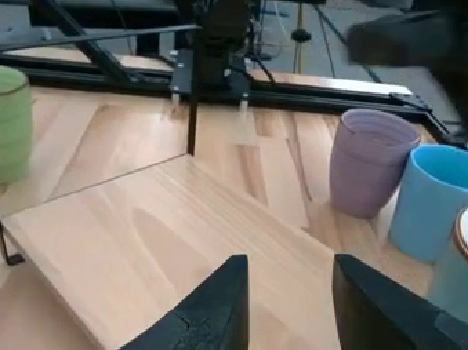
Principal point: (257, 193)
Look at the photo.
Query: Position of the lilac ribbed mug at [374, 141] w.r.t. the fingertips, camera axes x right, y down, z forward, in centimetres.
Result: 11.2, -7.3, 34.5
